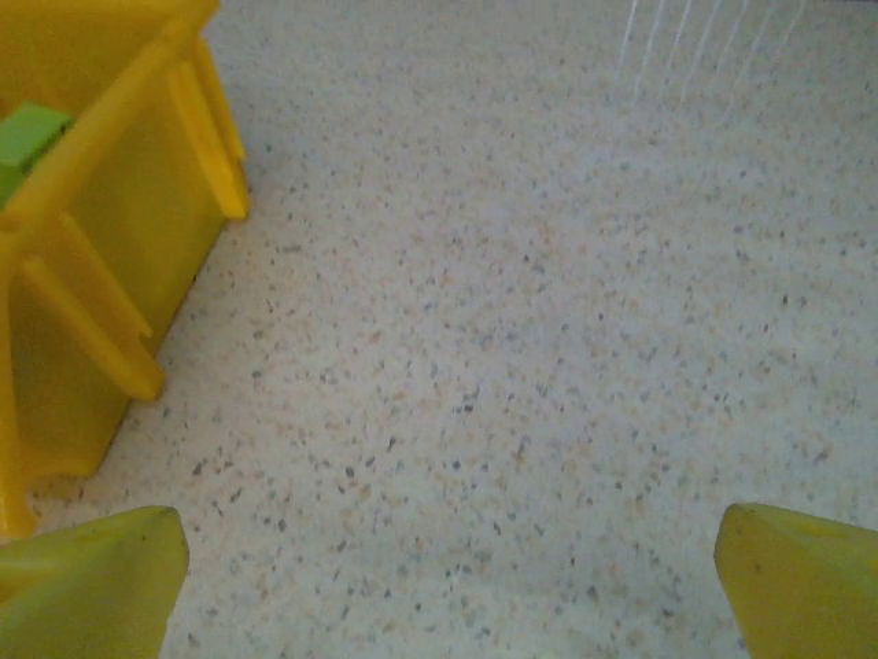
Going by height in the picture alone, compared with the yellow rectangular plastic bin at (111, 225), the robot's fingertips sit lower.
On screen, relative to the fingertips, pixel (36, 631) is lower.
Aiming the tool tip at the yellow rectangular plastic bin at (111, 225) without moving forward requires 0.098 m to the left and 0.032 m up.
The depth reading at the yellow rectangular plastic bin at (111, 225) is 0.156 m.
